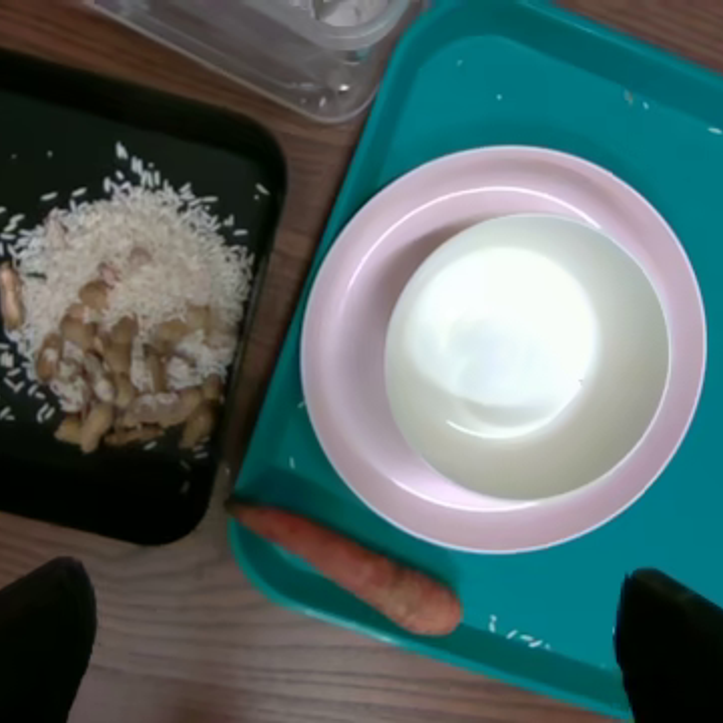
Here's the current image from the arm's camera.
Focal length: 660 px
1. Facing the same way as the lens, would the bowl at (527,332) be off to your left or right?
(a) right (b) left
a
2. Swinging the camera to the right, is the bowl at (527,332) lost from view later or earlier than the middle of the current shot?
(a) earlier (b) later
b
